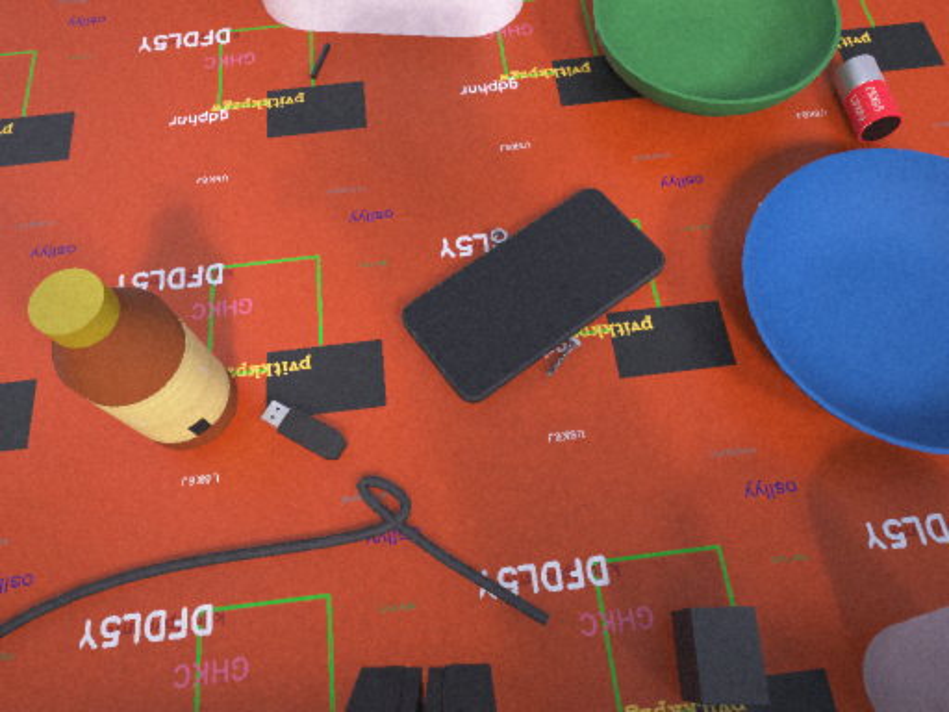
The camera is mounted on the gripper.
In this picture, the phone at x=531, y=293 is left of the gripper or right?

right

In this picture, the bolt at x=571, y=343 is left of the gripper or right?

right

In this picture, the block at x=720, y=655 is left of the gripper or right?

right

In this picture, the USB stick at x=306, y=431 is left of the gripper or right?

left

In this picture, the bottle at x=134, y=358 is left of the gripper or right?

left

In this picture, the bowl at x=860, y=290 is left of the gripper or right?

right

